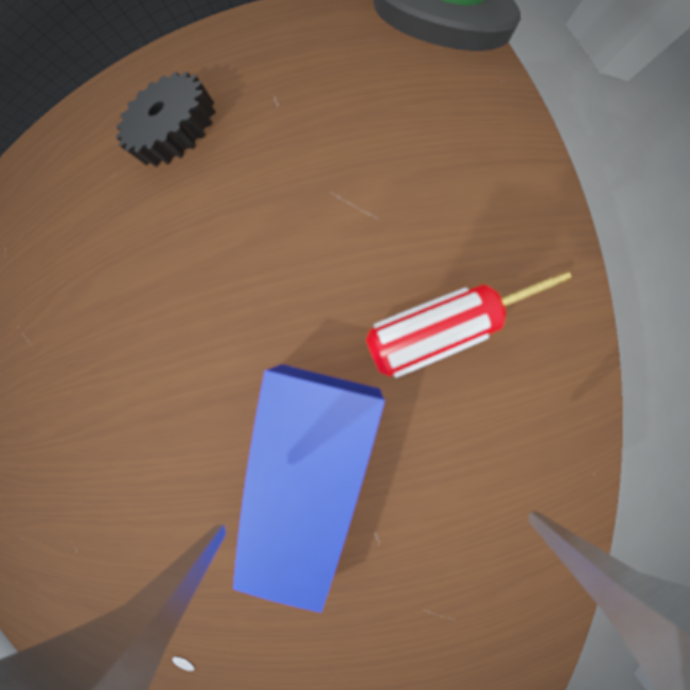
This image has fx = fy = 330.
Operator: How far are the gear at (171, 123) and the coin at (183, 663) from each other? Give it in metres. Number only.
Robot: 0.357
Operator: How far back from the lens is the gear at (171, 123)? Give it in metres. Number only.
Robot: 0.116
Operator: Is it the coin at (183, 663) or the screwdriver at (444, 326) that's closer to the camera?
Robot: screwdriver
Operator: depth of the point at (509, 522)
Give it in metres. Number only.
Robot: 0.135
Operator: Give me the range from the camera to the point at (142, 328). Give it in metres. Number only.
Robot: 0.139
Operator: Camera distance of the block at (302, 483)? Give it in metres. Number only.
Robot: 0.113
